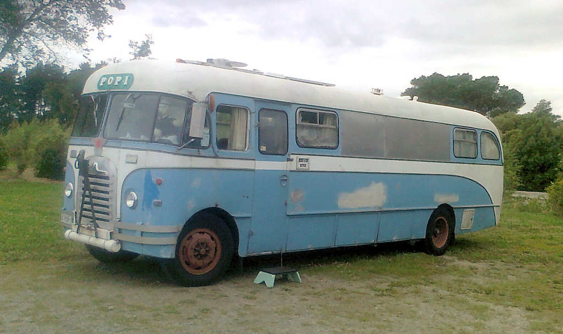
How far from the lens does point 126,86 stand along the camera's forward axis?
8.37 m

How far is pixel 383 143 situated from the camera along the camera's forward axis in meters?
11.1

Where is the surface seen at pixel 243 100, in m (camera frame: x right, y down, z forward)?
(-0.53, -0.94, 8.78)

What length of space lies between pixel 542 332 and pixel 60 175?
21980 mm

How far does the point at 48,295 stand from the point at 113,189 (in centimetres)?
151

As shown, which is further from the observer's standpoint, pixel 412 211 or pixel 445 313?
pixel 412 211

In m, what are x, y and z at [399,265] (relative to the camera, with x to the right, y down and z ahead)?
(2.05, 1.71, 10.77)

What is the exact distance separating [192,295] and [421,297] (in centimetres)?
304

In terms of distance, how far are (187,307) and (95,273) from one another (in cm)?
227

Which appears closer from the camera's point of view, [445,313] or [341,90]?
[445,313]

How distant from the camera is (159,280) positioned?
855 cm

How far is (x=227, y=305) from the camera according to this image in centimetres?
744

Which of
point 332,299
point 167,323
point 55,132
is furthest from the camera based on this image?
point 55,132

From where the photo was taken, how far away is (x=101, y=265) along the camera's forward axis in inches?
368

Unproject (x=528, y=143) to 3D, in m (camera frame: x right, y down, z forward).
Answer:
(16.54, -1.55, 41.44)

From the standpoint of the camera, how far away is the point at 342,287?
8.77 m

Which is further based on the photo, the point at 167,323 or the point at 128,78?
the point at 128,78

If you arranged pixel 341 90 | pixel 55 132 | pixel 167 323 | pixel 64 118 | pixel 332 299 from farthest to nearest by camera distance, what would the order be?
pixel 64 118 > pixel 55 132 > pixel 341 90 > pixel 332 299 > pixel 167 323

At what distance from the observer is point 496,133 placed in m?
13.8

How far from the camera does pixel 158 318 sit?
21.9 ft

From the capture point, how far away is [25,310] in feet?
22.1

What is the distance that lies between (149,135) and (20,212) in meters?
7.87

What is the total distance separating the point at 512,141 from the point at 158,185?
3685 cm
